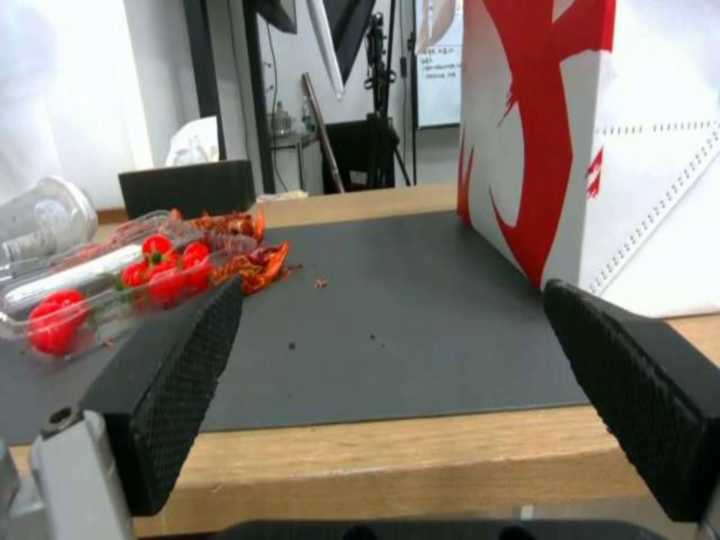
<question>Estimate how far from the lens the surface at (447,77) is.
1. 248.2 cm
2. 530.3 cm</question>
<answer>1.</answer>
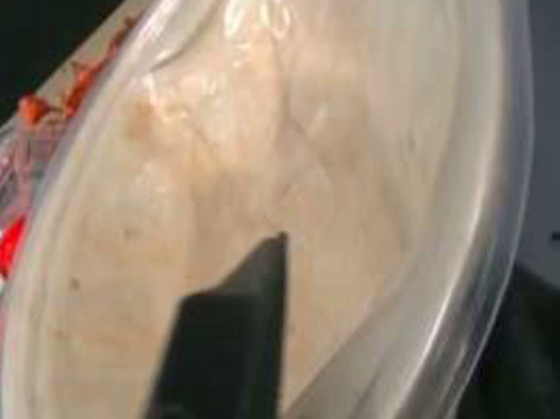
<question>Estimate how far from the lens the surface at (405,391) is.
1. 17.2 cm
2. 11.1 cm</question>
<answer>2.</answer>
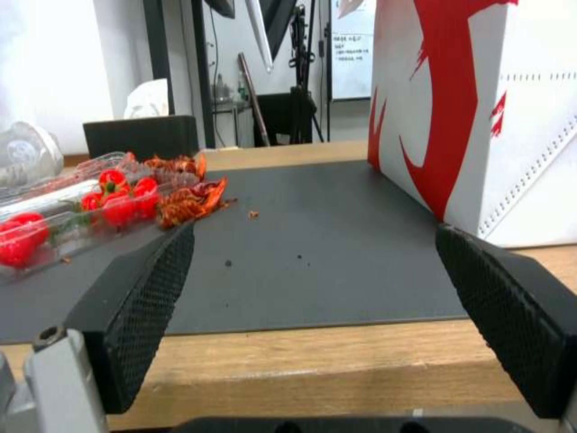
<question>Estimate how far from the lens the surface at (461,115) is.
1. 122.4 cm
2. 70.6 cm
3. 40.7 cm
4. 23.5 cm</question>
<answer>4.</answer>
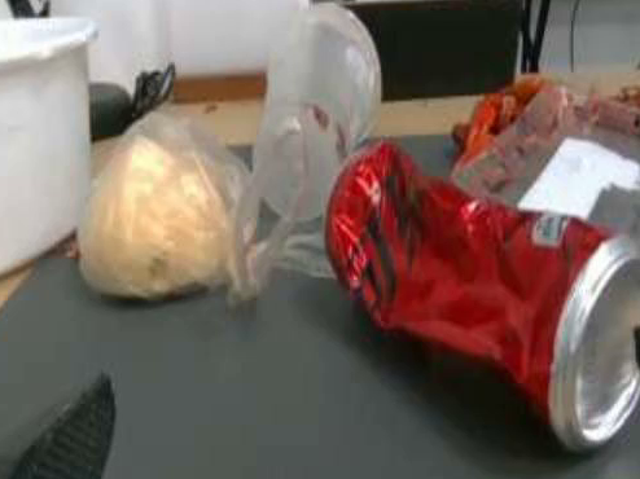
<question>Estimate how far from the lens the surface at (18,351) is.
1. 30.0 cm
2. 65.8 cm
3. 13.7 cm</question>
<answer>1.</answer>
